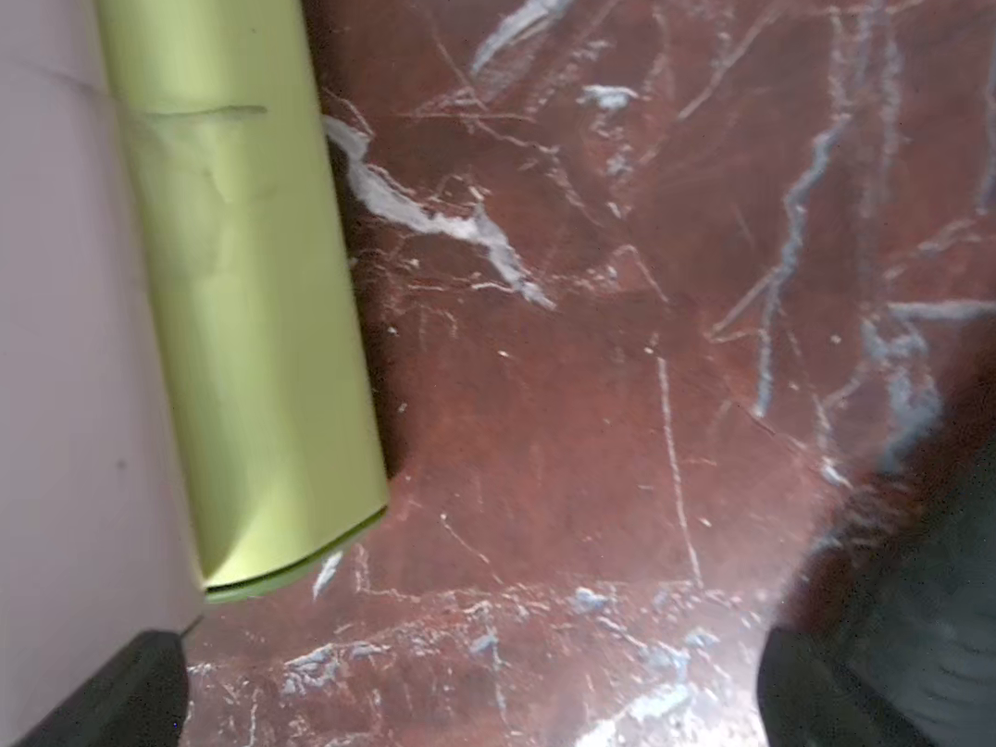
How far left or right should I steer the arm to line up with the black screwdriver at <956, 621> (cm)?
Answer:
About 9.5 cm right.
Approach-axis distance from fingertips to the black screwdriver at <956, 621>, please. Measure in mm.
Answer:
The black screwdriver at <956, 621>: 22 mm.
